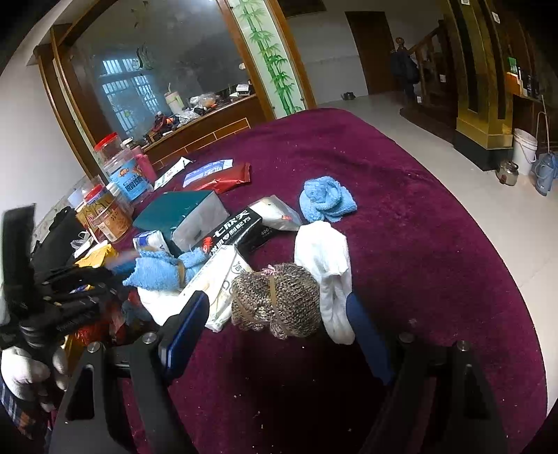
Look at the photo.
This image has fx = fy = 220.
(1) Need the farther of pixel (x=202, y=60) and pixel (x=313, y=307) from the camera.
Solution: Looks like pixel (x=202, y=60).
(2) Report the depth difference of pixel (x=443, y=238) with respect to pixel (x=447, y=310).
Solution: That's about 41 mm.
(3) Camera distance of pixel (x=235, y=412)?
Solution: About 114 mm from the camera.
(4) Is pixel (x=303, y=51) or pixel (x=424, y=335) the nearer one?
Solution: The nearer one is pixel (x=424, y=335).
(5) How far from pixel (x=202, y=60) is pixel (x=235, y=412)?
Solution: Looks like 1518 mm.
